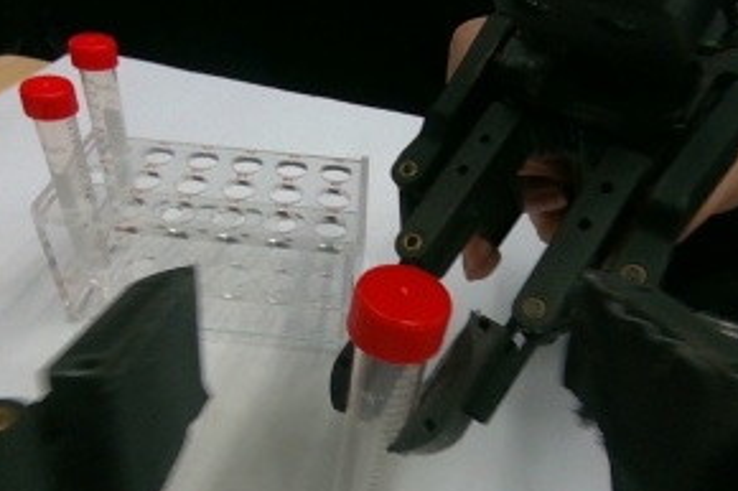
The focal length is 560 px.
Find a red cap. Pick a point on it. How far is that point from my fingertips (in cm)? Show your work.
Where the fingertips would meet: at (380, 322), depth: about 11.4 cm
Red cap: at (403, 306), depth: about 11.1 cm
Forward = object depth - fingertip depth = 11.1 - 11.4 = -0.3 cm
Right of the fingertips: about 0.4 cm
Down from the fingertips: about -0.3 cm
Total distance = sqrt(forward^2 + right^2 + down^2) = sqrt((-0.3)^2 + 0.4^2 + (-0.3)^2) = 0.6 cm
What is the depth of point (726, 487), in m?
0.068
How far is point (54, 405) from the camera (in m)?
0.068
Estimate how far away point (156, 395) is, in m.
0.078
